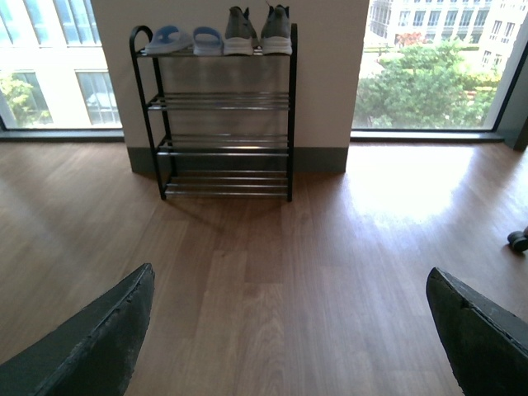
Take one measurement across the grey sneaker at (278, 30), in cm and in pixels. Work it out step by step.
Actual size ≈ 8.3 cm
Endpoints: (262, 30), (289, 30)
Apparent size = 289 - 262 = 27 px
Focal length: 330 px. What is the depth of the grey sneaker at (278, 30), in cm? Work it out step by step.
Distance from the camera = focal length · actual size / apparent size = 330 · 8.3 / 27 = 101.4 cm
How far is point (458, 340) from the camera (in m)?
0.085
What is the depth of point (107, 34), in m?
1.169
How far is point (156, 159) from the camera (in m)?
1.276
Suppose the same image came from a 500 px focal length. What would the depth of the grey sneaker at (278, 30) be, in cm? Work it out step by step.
Distance from the camera = focal length · actual size / apparent size = 500 · 8.3 / 27 = 153.7 cm
